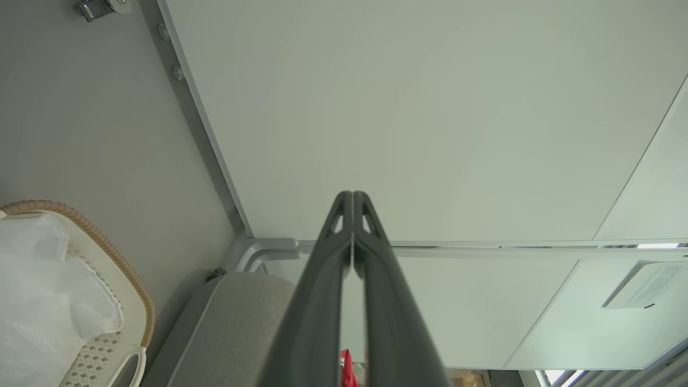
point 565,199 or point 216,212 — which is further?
point 216,212

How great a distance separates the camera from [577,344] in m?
1.067

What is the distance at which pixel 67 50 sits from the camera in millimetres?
440

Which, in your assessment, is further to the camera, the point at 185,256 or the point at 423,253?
the point at 423,253

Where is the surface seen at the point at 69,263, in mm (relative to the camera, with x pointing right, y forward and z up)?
(-380, 343, -81)

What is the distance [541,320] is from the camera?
3.276ft

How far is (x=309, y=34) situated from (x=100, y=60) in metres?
0.436

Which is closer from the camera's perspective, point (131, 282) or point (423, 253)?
point (131, 282)

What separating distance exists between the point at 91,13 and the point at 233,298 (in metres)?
0.717

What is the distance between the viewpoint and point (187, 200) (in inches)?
29.25

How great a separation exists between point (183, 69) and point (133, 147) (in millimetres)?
236

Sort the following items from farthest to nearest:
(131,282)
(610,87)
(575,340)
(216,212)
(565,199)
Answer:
(575,340) → (216,212) → (565,199) → (610,87) → (131,282)

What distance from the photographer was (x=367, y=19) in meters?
0.563

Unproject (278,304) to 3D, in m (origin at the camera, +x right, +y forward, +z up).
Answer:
(-0.179, 0.715, -0.273)

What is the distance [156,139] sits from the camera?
2.100ft

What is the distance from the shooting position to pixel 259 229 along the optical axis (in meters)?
0.908

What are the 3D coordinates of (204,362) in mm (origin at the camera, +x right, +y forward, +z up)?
(-321, 587, -362)

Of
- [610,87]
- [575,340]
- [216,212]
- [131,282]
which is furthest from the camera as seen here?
[575,340]

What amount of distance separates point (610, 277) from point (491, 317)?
422 millimetres

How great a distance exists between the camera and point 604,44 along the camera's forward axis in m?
0.515

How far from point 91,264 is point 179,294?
37.2 centimetres

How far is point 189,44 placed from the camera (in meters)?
0.614

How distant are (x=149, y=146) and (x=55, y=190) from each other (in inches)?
9.23
